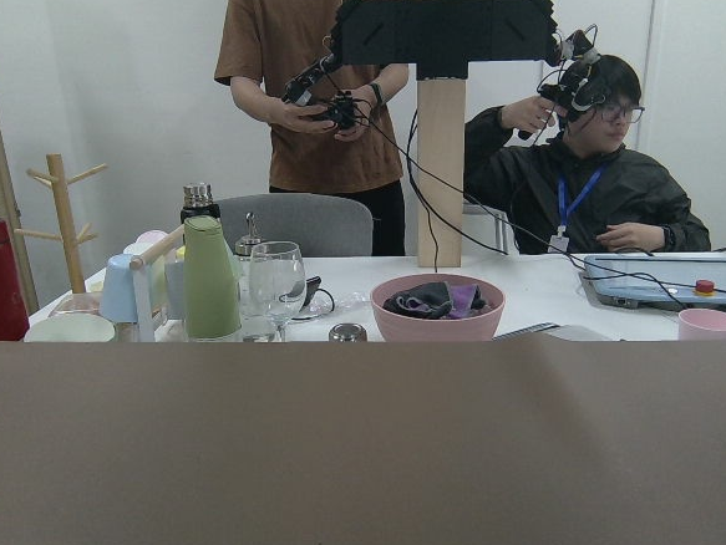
* **the spot at pixel [508, 163] or the spot at pixel [121, 434] in front:** the spot at pixel [121, 434]
* **the spot at pixel [298, 355] or the spot at pixel [335, 488] in front:** the spot at pixel [335, 488]
* **the spot at pixel [16, 530] or the spot at pixel [59, 345] in front:** the spot at pixel [16, 530]
* **viewer distance to the spot at pixel [81, 493]:** 444 millimeters
* **the spot at pixel [81, 493]–the spot at pixel [298, 355] distance:** 267 millimeters
